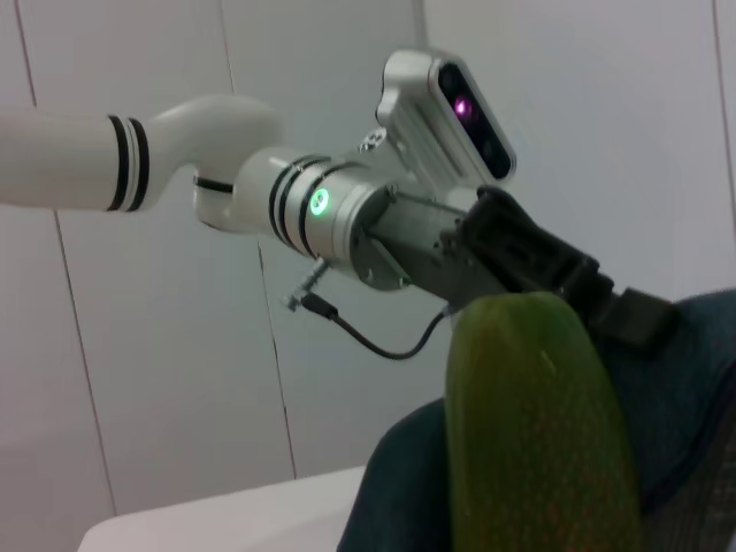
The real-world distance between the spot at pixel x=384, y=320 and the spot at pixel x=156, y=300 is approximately 43.5 cm.
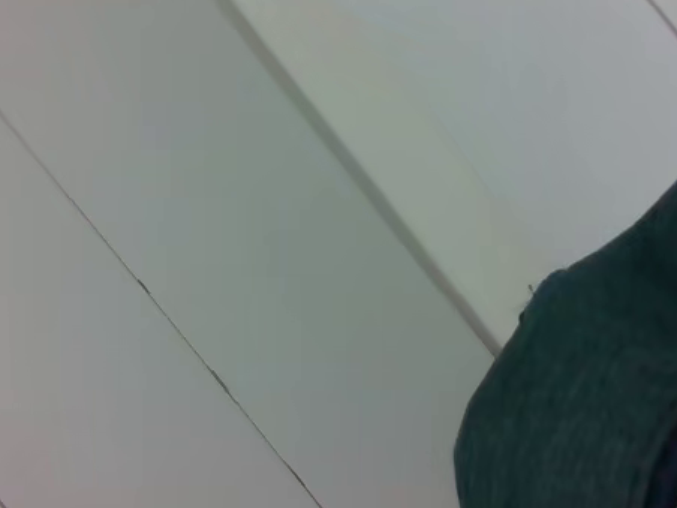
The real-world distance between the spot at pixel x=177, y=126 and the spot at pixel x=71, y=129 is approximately 16.0 cm.
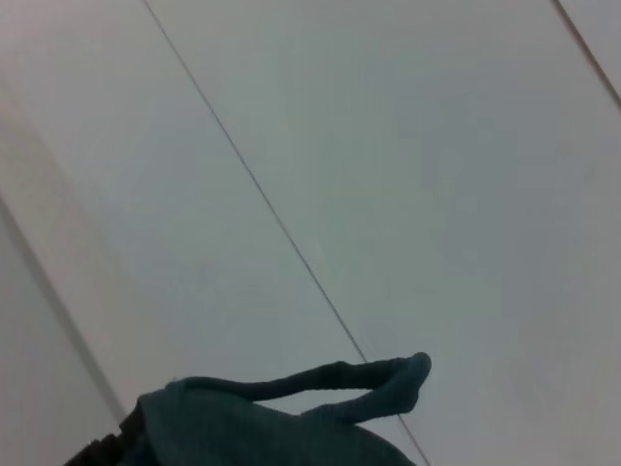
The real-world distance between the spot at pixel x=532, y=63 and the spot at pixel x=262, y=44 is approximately 26.7 cm.
